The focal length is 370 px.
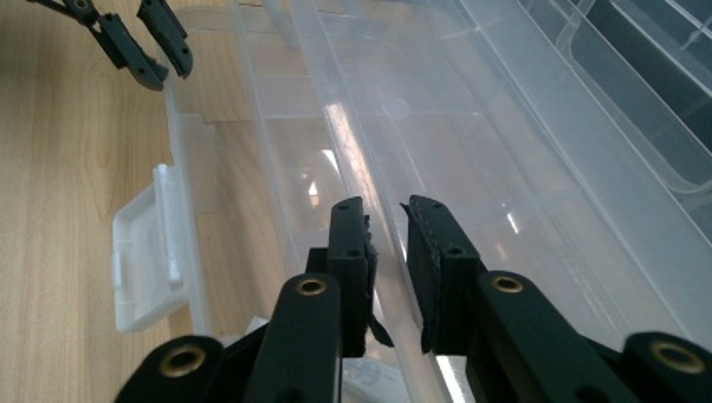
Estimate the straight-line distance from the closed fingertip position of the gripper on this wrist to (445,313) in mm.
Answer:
40

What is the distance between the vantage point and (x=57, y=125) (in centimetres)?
28.2

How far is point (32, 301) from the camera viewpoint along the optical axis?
21.5 cm

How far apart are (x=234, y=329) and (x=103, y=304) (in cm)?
8.1

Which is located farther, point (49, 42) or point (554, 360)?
point (49, 42)

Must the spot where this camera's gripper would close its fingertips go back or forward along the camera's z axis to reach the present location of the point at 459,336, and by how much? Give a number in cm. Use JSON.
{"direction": "back", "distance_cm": 3.4}

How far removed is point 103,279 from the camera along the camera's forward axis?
232 millimetres

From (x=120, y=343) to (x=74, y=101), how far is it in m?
0.21

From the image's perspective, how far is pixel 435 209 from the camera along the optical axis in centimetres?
9.7

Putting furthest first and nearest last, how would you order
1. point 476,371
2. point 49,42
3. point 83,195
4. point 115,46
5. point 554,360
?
point 49,42 → point 83,195 → point 115,46 → point 476,371 → point 554,360

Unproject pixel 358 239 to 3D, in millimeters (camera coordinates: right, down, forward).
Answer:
(1, 9, 85)

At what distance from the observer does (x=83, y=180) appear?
0.26m

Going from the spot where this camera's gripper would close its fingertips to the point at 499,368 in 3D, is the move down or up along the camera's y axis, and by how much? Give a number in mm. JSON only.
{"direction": "down", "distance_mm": 24}

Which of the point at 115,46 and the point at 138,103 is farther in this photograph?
the point at 138,103

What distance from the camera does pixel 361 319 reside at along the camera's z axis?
7.8 cm

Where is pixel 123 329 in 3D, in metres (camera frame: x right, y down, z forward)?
(-0.111, 0.061, 0.173)

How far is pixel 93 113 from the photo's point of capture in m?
0.30

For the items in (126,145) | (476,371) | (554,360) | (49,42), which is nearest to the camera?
(554,360)

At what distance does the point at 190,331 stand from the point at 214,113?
0.19 m

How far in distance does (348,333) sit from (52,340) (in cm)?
22.1

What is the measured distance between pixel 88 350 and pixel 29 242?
0.273 ft

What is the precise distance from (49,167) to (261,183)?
5.88 inches

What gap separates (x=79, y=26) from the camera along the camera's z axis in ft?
1.13

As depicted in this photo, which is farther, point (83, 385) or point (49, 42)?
point (49, 42)

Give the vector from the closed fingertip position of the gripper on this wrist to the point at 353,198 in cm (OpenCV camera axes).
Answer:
(-0.9, -0.7, 0.2)

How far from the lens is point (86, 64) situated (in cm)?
32.2

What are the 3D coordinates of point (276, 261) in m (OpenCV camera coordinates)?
(-0.059, 0.045, 0.273)
